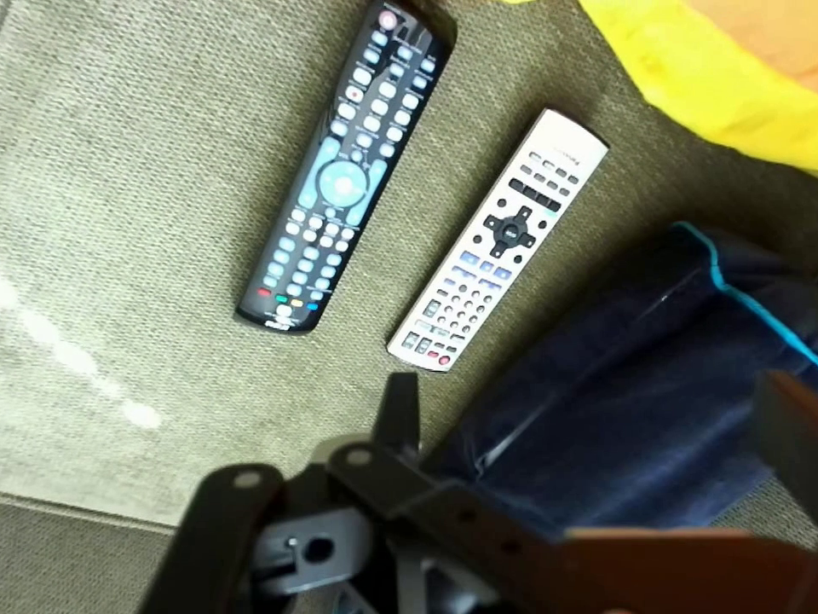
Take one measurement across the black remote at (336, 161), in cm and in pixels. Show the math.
Real size: about 4.4 cm
Endpoints: (308, 149), (385, 183)
Size in pixels = sqrt((385 - 308)^2 + (183 - 149)^2) = 84 px
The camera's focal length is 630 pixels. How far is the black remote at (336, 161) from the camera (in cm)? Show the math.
Depth = focal length * real size / size in pixels = 630 * 4.4 / 84 = 33.0 cm
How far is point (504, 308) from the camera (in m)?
0.447
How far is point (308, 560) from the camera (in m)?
0.114
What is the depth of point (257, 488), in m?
0.105
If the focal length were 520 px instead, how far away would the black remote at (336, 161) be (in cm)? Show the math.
Depth = focal length * real size / size in pixels = 520 * 4.4 / 84 = 27.2 cm
